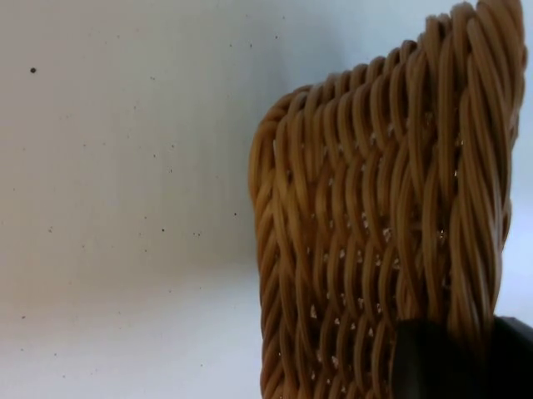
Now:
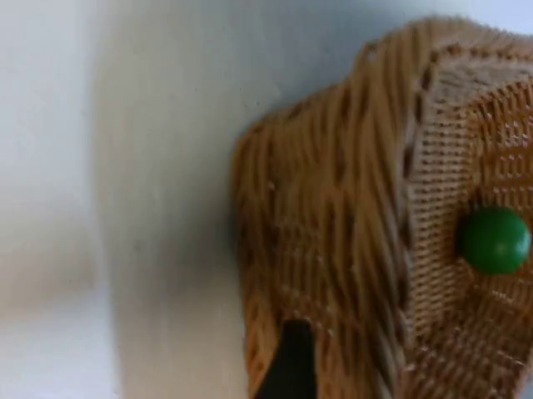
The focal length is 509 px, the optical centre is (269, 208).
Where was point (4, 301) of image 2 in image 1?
out of view
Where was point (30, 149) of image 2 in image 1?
out of view
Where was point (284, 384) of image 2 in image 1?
on the gripper
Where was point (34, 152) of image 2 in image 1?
out of view
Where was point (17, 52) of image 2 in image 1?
out of view
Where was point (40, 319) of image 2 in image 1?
out of view
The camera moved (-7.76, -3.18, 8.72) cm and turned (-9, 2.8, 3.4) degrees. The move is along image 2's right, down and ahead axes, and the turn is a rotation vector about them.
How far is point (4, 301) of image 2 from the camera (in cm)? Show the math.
Match in image 1: out of view, so can't triangulate
Depth by eye ≈ 12.0 cm
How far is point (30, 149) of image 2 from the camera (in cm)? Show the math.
Match in image 1: out of view, so can't triangulate
Depth by eye ≈ 12.1 cm
